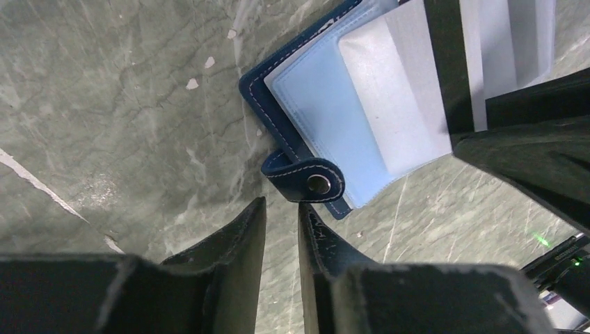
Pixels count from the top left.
**Is the dark blue card holder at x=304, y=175 leftward or rightward of the gripper?
a. right
b. left**
a.

